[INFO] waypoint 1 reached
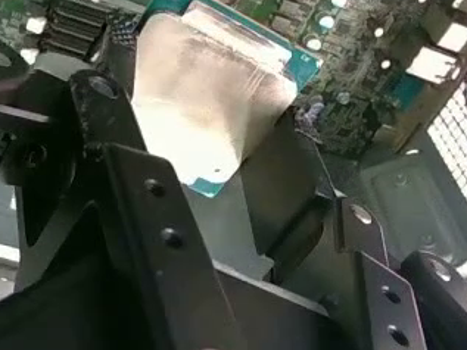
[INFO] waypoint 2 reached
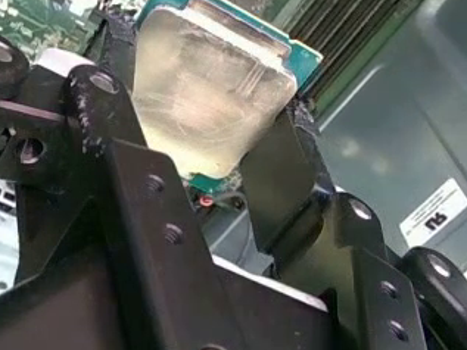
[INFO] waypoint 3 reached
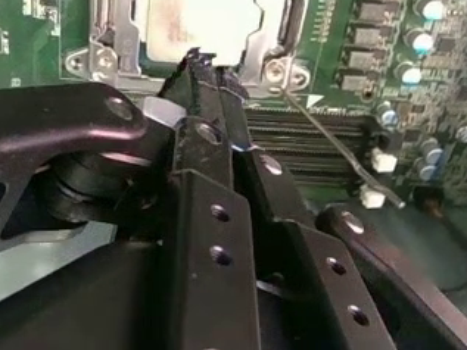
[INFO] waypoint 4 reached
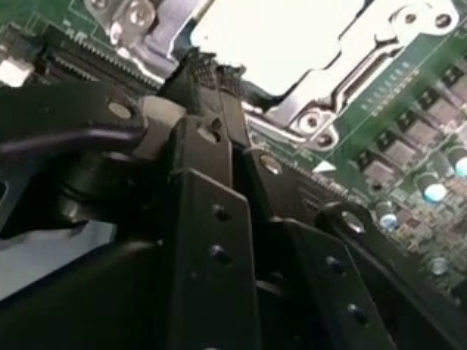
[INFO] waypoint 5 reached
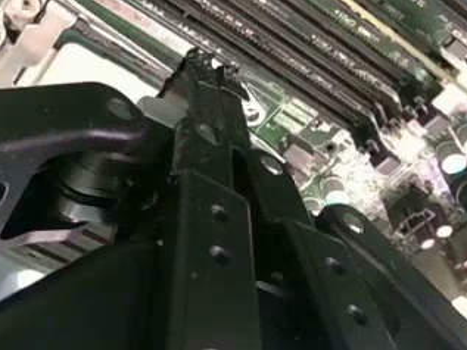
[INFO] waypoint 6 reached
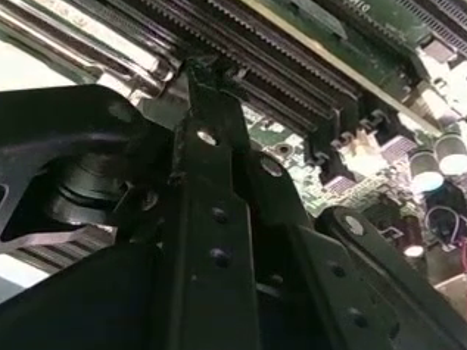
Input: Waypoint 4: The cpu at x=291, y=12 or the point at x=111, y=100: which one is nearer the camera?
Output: It's the point at x=111, y=100.
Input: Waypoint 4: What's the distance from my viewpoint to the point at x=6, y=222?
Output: Looks like 98 millimetres.
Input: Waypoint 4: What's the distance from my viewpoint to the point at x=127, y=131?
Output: Looks like 104 millimetres.
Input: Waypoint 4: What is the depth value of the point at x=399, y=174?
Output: I'd estimate 228 millimetres.
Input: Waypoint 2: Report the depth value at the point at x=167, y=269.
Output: 72 millimetres, roughly.
